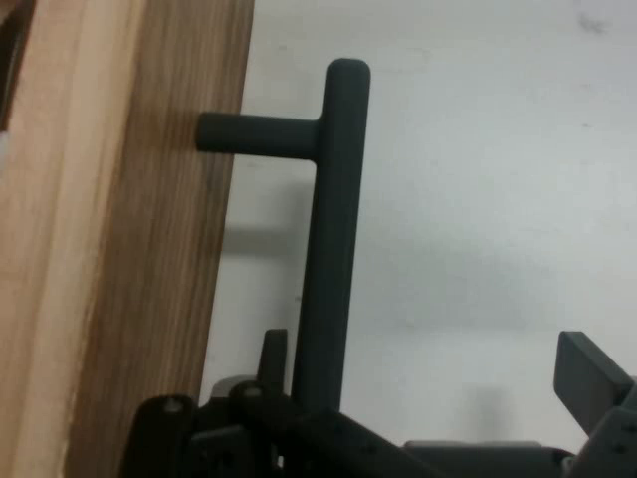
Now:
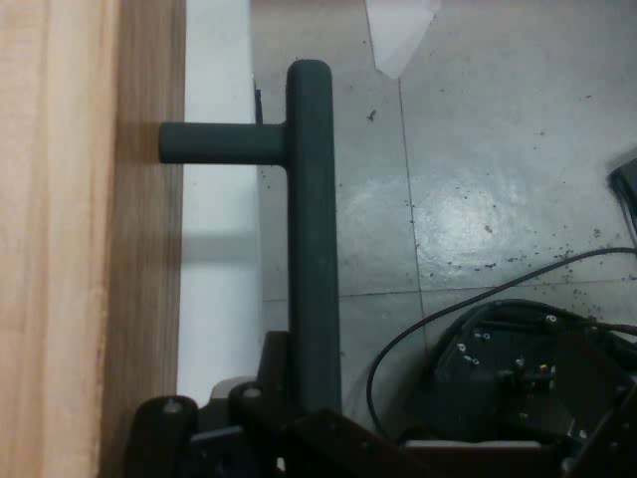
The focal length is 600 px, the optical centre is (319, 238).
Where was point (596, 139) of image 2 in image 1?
out of view
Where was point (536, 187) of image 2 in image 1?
out of view
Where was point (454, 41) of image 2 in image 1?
out of view
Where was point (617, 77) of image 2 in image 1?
out of view
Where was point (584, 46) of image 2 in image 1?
out of view
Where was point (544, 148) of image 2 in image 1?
out of view
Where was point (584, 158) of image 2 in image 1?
out of view
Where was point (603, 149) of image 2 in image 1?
out of view
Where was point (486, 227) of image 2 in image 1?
out of view
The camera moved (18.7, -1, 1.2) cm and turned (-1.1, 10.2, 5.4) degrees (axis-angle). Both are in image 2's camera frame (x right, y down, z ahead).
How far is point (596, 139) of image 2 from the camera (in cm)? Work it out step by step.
Match in image 1: out of view, so can't triangulate
Depth by eye ~ 94.0 cm
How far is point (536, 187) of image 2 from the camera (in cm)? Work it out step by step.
Match in image 1: out of view, so can't triangulate
Depth by eye ~ 91.3 cm
